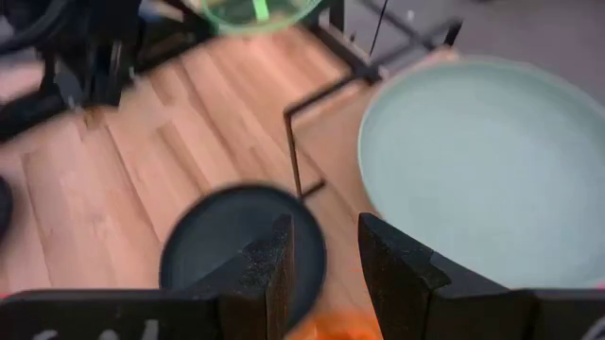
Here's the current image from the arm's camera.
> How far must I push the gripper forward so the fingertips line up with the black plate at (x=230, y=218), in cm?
about 25.8 cm
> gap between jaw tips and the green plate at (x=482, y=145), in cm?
about 21.1 cm
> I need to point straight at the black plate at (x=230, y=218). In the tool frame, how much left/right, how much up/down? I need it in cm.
left: 10.2 cm and down: 14.2 cm
